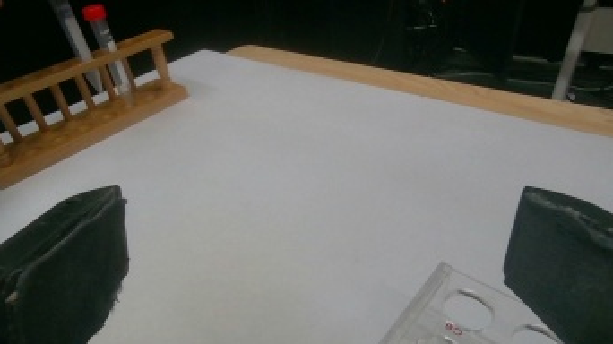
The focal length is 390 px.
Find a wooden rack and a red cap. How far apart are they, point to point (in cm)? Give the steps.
Wooden rack: at (15, 160), depth ≈ 39.9 cm
Red cap: at (95, 13), depth ≈ 40.1 cm
Offset across the image ≈ 17.3 cm
Depth offset = 40.1 − 39.9 = 0.2 cm
Total distance = √(offset across the image² + depth offset²) = √(17.3² + 0.2²) = 17.3 cm
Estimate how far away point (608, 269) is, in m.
0.067
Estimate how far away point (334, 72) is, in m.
0.571
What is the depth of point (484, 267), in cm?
24.2
